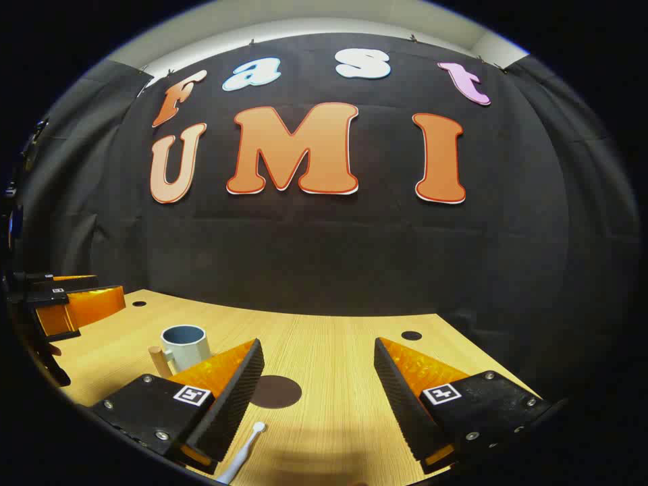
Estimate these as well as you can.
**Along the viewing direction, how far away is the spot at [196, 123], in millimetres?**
559 millimetres

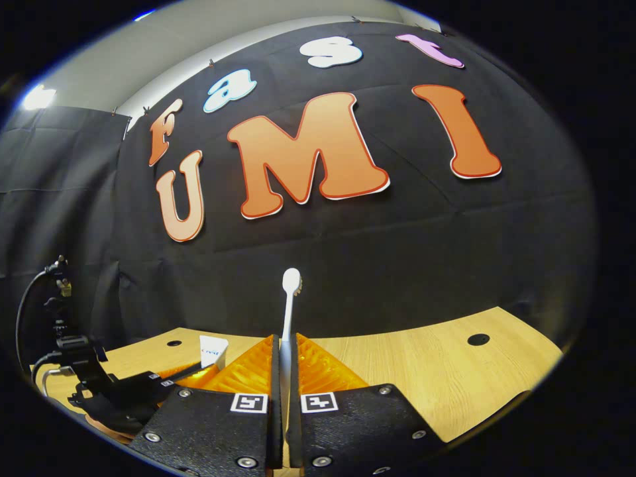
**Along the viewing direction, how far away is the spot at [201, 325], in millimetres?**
622 millimetres

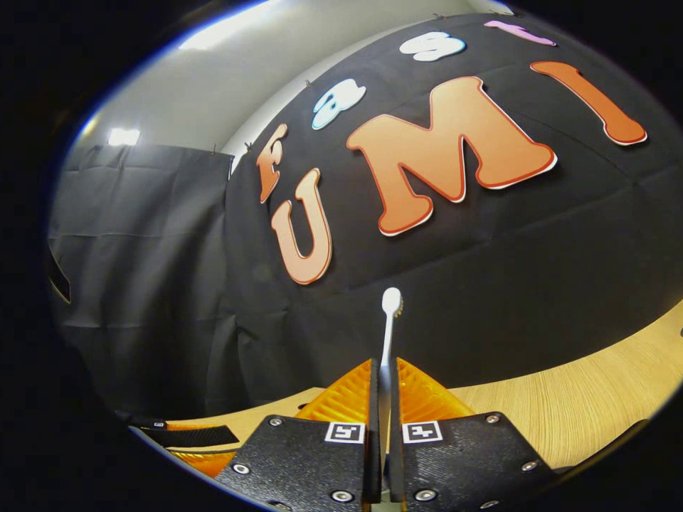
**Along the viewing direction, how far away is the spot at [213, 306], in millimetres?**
916 millimetres

